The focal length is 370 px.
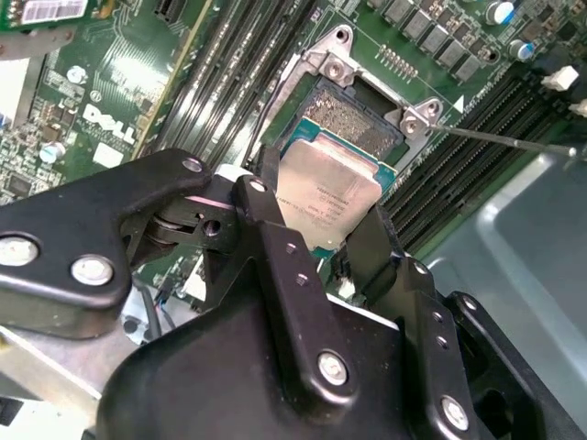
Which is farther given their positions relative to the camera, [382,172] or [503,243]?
[503,243]

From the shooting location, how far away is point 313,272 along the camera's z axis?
8.2 cm

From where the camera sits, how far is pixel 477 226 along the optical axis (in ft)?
0.667

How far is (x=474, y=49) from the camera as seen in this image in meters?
0.161

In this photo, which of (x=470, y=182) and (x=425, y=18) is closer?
(x=425, y=18)

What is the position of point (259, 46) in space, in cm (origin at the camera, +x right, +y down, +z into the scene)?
(-1.4, -7.6, 16.0)

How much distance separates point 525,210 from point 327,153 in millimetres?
118

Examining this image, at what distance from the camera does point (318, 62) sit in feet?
0.537

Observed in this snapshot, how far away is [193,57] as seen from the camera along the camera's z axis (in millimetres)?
152

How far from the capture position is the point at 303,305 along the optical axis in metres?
0.071

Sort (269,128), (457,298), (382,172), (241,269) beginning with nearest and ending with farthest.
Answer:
(241,269), (457,298), (382,172), (269,128)

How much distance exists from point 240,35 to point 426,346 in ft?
0.468

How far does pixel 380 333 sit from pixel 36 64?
185mm

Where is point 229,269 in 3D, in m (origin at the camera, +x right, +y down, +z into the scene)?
(-0.016, 0.014, 0.097)

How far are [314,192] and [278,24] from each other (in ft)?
0.249

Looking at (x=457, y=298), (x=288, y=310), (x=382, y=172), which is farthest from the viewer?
(x=382, y=172)

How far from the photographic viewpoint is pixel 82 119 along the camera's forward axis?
0.181 m

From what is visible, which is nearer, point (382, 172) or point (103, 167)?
point (382, 172)

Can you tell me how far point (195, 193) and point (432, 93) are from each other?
0.128 meters

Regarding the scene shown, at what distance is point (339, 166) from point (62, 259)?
0.330ft

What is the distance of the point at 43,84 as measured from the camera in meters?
0.172

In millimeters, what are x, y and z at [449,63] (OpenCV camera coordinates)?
(69, -68, 159)

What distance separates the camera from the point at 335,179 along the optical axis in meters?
0.142
